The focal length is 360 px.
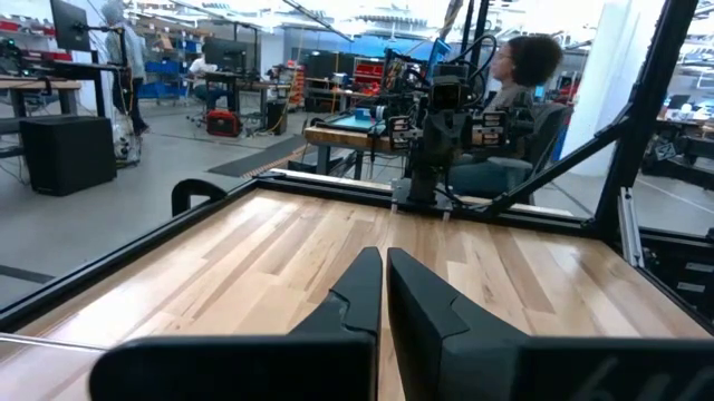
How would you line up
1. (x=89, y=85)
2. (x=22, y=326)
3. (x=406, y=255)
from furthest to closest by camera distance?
(x=89, y=85) > (x=22, y=326) > (x=406, y=255)

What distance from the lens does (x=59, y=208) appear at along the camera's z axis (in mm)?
2525

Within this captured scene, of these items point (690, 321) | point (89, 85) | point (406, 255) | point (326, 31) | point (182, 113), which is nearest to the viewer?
point (406, 255)

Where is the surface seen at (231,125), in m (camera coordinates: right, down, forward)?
(-1.856, -1.134, 5.232)

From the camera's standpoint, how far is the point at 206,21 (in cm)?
510.8

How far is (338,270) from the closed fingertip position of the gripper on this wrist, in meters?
0.397

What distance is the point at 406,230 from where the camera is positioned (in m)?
0.660

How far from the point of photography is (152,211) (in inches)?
104.26

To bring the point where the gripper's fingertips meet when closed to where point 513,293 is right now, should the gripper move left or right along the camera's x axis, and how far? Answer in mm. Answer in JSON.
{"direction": "right", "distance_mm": 197}

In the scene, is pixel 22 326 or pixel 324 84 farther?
pixel 324 84

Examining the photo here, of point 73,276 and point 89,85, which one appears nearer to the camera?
point 73,276

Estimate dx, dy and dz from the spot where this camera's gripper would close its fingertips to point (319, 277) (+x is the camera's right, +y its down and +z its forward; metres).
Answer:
(-0.062, 0.079, 0.365)

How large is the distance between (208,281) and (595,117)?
15.935 ft

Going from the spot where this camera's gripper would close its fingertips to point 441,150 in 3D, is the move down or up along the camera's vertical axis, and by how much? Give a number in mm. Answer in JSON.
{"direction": "up", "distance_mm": 120}

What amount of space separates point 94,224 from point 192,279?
2456 mm

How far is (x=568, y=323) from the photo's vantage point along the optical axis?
430mm

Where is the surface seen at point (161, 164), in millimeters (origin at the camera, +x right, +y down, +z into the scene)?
(-2096, -413, 3800)

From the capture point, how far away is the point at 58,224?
2304mm

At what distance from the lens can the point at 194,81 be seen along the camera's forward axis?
5.308 metres

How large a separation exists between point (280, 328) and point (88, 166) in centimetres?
331.8

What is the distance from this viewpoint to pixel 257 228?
1.973 feet

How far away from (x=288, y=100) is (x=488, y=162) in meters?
5.098

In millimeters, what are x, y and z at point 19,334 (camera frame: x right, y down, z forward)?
(-311, 121, 328)

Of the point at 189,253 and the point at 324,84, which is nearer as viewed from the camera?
the point at 189,253

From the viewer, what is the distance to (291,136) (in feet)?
18.176

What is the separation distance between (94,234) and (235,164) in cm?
188.8

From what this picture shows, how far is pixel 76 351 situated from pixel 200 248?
21.1cm
